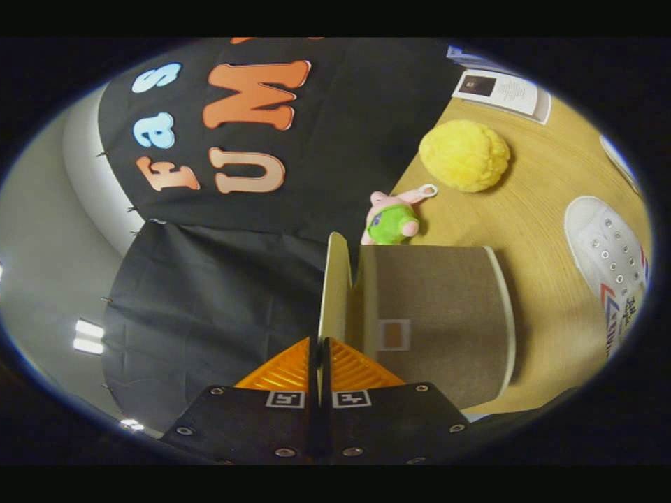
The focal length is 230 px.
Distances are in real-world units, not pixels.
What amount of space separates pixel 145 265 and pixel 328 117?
994mm

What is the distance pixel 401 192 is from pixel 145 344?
1.113m

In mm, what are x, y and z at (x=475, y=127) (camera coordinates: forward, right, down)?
(225, 196, -198)

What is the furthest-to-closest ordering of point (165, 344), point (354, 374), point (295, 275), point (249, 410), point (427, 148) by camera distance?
point (295, 275) → point (165, 344) → point (427, 148) → point (354, 374) → point (249, 410)

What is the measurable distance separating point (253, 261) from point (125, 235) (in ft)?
2.674

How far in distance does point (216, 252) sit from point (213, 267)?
0.311ft

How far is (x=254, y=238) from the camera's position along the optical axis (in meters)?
1.082

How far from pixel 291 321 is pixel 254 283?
0.825 feet

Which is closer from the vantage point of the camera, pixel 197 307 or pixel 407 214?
pixel 407 214

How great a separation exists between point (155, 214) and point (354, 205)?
0.969 metres

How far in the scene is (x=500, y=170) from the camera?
25.1cm

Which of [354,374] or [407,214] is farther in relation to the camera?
[407,214]

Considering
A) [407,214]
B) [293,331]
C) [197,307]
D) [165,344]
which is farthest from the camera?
[293,331]

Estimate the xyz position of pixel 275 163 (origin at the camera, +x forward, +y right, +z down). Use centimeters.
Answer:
(73.3, -20.7, -35.7)

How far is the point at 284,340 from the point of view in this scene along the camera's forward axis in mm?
853

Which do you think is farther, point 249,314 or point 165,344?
point 249,314

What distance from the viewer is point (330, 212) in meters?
0.990

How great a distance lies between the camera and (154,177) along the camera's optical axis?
0.672 metres

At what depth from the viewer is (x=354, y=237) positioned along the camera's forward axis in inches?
45.85

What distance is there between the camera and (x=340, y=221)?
1.045 meters

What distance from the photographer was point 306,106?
1.791 ft

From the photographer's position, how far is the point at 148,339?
1.935ft

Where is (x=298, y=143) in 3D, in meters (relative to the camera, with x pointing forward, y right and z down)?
(0.668, -0.114, -0.408)
